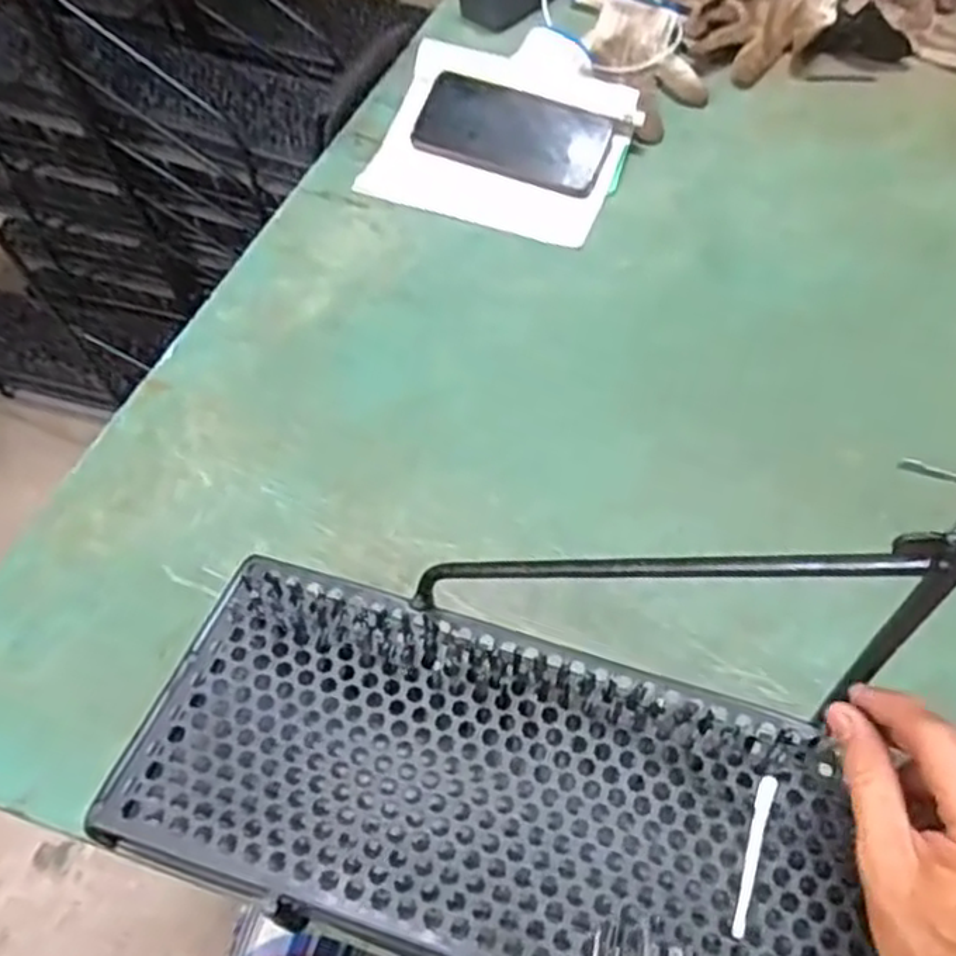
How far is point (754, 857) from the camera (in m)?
0.384
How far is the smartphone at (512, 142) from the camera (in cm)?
75.3
